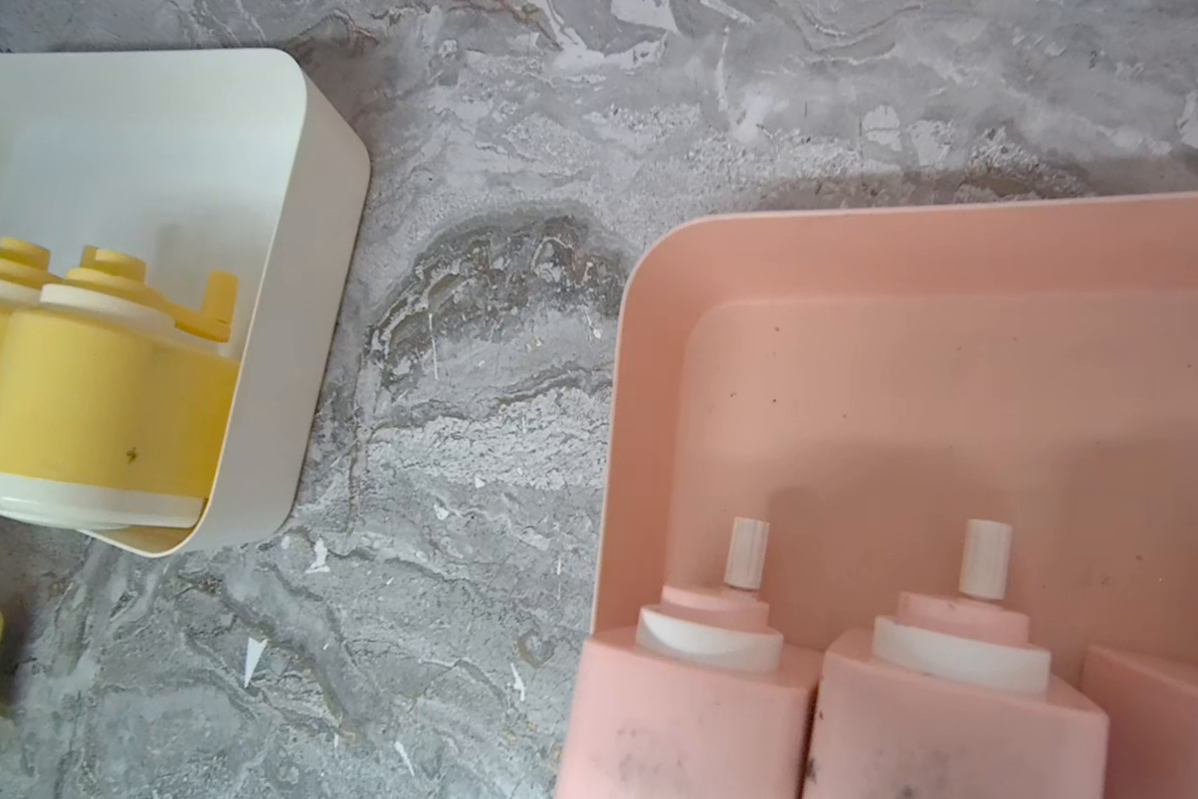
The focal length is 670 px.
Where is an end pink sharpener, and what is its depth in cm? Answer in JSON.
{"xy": [676, 718], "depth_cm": 14.0}
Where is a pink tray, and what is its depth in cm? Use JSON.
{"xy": [1118, 354], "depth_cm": 19.5}
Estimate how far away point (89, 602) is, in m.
0.309
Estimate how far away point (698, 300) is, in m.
0.226
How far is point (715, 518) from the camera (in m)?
0.224
